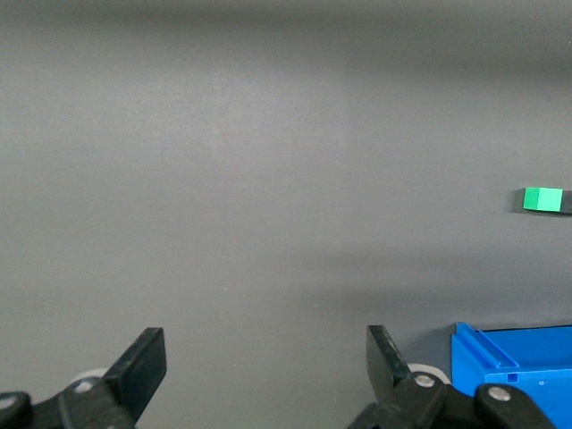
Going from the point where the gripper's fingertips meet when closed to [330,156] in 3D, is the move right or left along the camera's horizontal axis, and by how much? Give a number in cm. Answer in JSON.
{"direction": "right", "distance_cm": 7.8}

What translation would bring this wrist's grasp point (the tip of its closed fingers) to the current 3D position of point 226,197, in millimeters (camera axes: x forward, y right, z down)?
(420, -94, -97)

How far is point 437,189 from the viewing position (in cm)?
57.2

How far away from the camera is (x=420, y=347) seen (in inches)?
23.99

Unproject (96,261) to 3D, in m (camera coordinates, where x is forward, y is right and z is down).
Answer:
(0.605, -0.337, 0.076)

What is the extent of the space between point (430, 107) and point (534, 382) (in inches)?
16.72

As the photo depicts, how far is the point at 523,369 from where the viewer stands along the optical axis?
470mm

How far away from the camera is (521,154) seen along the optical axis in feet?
1.838

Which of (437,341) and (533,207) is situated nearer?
(533,207)

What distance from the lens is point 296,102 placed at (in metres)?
0.559

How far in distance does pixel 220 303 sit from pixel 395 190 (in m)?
0.357

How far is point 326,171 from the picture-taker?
22.56 inches

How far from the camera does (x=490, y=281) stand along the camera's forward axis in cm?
59.0

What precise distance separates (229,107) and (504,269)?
53.7cm

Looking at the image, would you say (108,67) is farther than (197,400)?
No

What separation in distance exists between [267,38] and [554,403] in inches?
26.65

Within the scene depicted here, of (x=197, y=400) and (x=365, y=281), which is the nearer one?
(x=365, y=281)

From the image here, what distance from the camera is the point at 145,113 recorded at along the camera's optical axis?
0.568m

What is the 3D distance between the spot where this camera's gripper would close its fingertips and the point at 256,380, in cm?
52.0

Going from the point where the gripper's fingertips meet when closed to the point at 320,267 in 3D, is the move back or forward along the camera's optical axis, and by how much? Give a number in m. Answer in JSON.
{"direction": "forward", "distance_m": 0.431}

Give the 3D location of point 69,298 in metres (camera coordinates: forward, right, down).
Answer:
(0.616, -0.394, 0.143)

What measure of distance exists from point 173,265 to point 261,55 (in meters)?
0.380

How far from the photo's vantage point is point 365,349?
613mm

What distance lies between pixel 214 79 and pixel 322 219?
0.287 meters

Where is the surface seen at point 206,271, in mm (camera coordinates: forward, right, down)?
(602, -144, 92)
